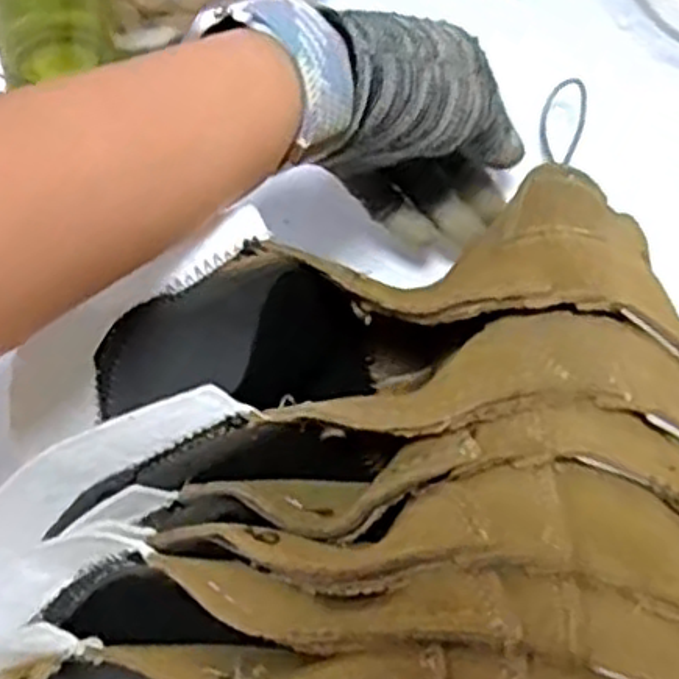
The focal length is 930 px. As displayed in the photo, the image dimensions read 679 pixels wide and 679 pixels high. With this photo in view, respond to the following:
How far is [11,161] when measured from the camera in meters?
0.245

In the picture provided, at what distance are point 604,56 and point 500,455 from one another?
1.306 feet

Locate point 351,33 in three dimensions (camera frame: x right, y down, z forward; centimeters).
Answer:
(0.4, -10.9, 32.8)

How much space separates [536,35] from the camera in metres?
0.589

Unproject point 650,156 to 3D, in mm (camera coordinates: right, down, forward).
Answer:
(172, -105, 553)

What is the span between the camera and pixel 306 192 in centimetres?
47.6

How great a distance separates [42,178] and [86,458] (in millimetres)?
89

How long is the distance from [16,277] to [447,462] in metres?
0.130

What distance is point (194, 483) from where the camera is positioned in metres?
0.293

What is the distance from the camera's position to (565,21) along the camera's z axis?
601mm

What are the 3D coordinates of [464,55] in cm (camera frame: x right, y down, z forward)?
(4.7, -11.1, 36.6)

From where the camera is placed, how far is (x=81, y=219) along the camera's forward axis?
0.843ft

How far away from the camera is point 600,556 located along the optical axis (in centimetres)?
23.8

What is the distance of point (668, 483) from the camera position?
26.5cm

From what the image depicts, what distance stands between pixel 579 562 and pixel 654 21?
0.470m

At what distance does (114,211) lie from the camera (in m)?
0.266
